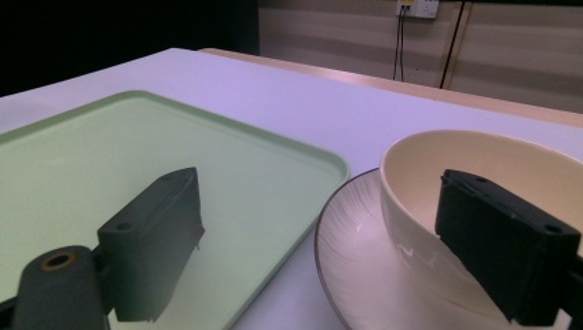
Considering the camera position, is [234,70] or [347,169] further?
[234,70]

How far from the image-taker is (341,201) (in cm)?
22.3

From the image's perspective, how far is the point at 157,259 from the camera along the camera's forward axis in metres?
0.070

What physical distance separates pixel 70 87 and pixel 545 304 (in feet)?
2.059

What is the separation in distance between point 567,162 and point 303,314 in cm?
18.2

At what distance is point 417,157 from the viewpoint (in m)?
0.208

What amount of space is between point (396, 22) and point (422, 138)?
139.4 cm

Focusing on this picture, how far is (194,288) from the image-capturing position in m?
0.193

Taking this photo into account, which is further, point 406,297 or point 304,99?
point 304,99

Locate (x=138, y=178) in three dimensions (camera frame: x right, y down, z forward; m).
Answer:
(-0.149, 0.013, 0.290)

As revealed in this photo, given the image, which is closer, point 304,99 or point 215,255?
point 215,255

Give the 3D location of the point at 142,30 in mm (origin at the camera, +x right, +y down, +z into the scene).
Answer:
(-489, -440, 976)

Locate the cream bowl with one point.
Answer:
(475, 171)

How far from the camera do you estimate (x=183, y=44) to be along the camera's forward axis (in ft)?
3.662

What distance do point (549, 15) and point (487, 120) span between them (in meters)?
1.180

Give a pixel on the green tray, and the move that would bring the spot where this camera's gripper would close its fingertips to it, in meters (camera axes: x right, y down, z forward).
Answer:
(138, 158), offset (-0.171, -0.013, 0.204)

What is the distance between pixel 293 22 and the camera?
1644mm

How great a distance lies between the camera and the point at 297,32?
5.451 ft

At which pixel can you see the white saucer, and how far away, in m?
(358, 261), 0.201 m

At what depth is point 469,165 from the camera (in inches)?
8.23
